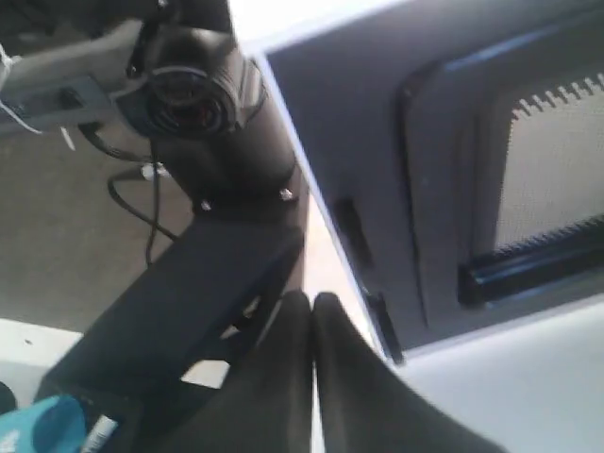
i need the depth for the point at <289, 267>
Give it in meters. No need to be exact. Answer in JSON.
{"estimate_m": 0.37}
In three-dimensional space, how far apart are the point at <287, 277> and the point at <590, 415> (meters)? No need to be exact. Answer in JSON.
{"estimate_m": 0.21}
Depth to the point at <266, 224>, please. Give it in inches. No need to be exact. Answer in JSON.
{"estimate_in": 15}
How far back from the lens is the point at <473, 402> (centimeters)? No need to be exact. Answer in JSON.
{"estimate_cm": 27}
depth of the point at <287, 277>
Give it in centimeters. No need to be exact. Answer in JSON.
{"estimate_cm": 37}
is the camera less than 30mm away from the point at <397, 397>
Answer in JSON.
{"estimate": false}
